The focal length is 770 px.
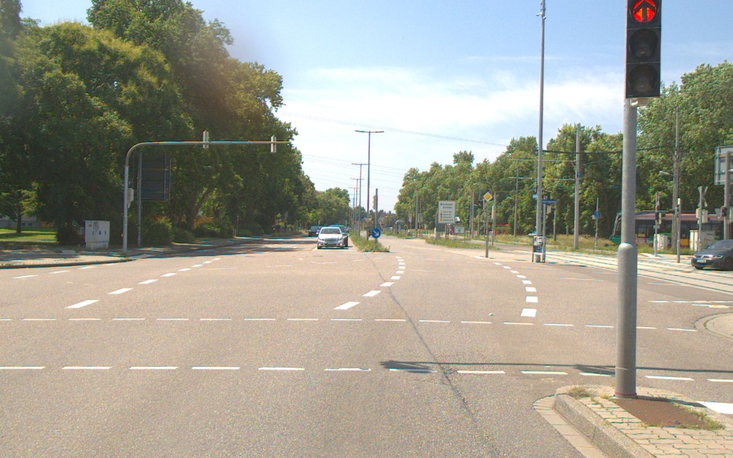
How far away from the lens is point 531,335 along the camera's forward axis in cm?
1122

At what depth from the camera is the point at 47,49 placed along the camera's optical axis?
133ft

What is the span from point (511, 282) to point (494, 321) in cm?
982

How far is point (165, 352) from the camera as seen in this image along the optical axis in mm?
9104

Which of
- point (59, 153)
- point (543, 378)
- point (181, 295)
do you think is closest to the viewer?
point (543, 378)

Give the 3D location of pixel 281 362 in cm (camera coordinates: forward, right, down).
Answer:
(854, -94, 141)

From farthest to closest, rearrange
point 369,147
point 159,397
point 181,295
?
point 369,147
point 181,295
point 159,397

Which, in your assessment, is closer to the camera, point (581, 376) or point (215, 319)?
point (581, 376)

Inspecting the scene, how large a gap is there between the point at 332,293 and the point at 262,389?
1026 centimetres

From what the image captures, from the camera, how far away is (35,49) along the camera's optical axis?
39574mm

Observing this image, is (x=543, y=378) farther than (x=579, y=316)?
No

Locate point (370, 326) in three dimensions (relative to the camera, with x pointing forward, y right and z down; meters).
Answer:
(11.54, 0.06, 1.39)

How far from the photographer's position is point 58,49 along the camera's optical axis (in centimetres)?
4001

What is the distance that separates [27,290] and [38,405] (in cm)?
1211

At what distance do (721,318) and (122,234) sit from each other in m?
37.7

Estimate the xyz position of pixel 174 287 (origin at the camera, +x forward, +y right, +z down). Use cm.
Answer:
(1894, -469, 135)

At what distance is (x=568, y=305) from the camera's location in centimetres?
1589

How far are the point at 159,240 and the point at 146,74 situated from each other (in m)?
14.7

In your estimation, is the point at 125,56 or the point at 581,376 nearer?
the point at 581,376

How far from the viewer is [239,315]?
1288 cm

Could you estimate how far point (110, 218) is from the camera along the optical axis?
43.0 metres

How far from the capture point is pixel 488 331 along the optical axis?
11.5 meters

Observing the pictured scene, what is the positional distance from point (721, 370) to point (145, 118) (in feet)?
121
